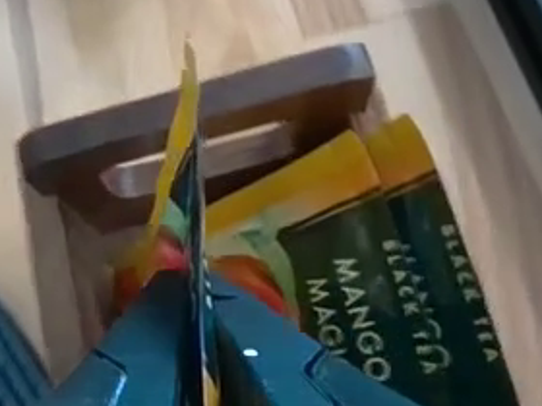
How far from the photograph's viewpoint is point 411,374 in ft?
0.369

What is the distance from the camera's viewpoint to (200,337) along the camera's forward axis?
0.084 meters

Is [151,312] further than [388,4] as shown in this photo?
No

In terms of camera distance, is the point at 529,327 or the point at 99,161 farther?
the point at 529,327

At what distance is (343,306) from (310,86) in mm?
44

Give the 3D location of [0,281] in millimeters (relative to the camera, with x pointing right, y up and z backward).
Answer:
(-77, -23, -171)

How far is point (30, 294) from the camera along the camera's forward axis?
0.170 m

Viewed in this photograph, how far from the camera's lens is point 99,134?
0.422 ft

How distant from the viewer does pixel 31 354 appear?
164mm

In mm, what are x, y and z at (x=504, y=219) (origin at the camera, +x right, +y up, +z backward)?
(59, -4, -180)

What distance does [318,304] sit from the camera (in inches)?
4.50

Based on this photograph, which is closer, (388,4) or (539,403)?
(539,403)

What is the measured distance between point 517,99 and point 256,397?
0.479 ft

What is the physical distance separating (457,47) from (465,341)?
107mm

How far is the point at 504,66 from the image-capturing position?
0.633 ft

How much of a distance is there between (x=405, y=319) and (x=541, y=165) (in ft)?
0.292

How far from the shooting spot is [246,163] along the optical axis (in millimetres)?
133
